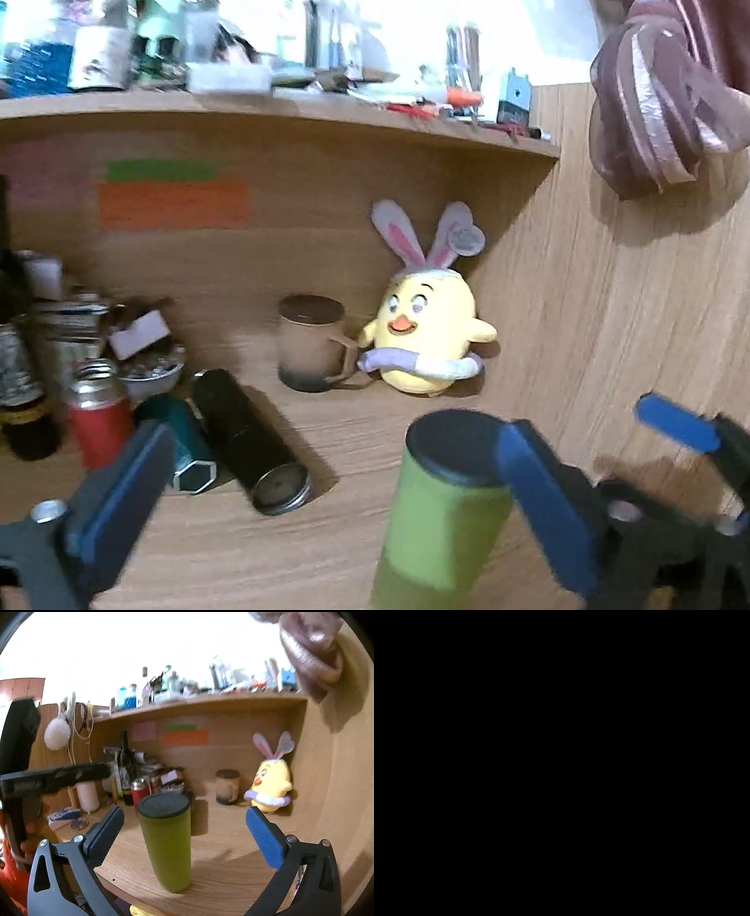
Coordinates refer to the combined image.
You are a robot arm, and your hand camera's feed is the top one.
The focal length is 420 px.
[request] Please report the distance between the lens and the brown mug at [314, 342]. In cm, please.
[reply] About 53.8 centimetres
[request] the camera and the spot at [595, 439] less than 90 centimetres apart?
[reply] Yep
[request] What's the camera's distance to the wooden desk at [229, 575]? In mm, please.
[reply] About 267 millimetres
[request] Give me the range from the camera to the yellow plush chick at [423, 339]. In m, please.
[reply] About 0.547 metres
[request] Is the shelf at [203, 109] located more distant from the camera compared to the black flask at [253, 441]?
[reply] Nope
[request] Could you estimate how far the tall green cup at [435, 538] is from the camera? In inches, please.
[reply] About 7.1 inches
